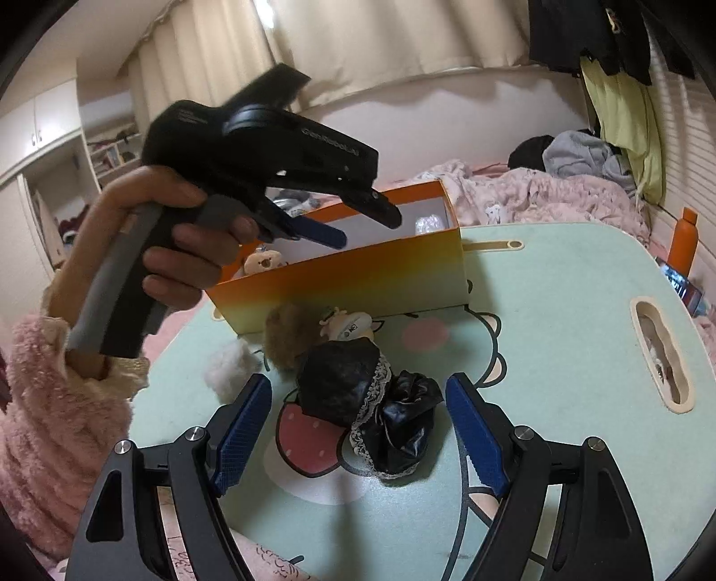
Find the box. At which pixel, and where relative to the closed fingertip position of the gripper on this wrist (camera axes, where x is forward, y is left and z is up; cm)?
[358, 286], offset (7.8, 0.0, 4.9)

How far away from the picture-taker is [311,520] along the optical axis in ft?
0.361

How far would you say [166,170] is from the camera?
100 mm

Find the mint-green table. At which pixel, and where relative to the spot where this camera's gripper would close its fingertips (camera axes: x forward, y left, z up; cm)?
(559, 313), offset (3.5, -14.9, 2.9)

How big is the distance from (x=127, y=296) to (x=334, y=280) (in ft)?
0.470

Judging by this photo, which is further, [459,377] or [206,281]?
[206,281]

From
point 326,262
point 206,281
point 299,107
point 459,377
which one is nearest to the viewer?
point 459,377

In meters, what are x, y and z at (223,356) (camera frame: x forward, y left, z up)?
(0.212, 0.113, -0.045)

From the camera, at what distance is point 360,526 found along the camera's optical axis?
10.2cm

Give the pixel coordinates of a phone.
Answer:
(682,286)

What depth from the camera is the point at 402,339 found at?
7.96 inches

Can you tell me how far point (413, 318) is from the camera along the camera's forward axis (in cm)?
21.6

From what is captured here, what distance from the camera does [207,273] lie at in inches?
5.25

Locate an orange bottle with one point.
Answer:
(682,241)

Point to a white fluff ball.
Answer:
(228,366)

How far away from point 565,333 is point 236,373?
24.7 cm

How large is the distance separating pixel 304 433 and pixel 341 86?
153.5 cm

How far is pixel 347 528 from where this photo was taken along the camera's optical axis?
0.103 m

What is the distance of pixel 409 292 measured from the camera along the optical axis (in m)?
0.207

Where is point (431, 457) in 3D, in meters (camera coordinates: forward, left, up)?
(0.123, -0.039, -0.080)

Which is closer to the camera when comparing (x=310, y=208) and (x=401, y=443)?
(x=401, y=443)

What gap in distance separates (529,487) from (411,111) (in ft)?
4.809

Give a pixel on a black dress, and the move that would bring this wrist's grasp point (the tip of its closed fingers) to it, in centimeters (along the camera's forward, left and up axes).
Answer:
(344,380), offset (-0.4, 0.7, 0.0)
